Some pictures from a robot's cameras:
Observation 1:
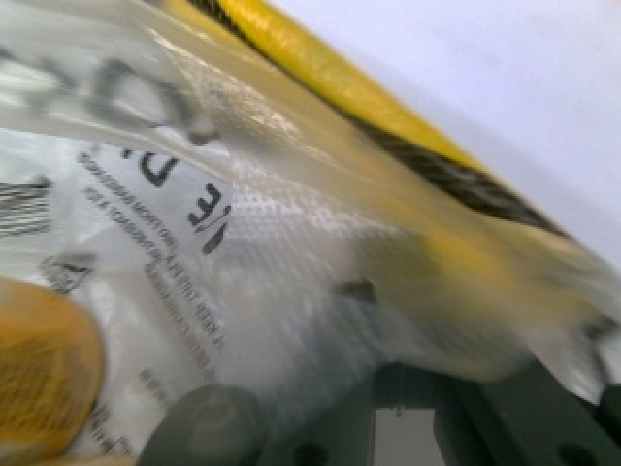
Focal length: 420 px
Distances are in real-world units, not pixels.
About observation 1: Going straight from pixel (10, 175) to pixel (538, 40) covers 0.203 meters.
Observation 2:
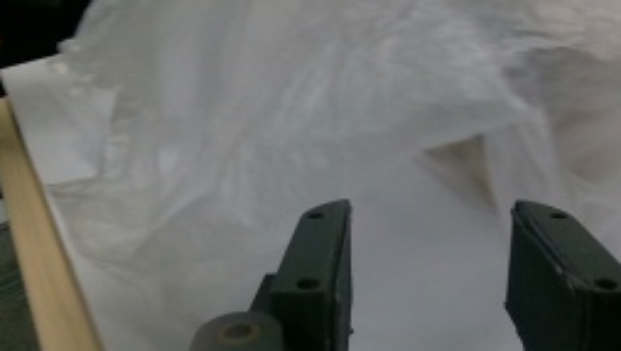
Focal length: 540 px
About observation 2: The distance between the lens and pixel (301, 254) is 0.085 meters.
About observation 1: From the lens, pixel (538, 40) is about 0.163 meters away.
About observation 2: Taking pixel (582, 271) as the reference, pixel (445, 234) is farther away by 0.195 meters.
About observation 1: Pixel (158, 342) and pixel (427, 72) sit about 0.138 meters from each other.
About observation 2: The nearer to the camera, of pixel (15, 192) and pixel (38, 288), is pixel (38, 288).
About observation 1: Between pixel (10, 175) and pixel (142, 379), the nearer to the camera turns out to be pixel (142, 379).
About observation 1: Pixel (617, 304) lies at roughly 0.102 meters from the camera.
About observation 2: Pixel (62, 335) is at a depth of 0.256 meters.
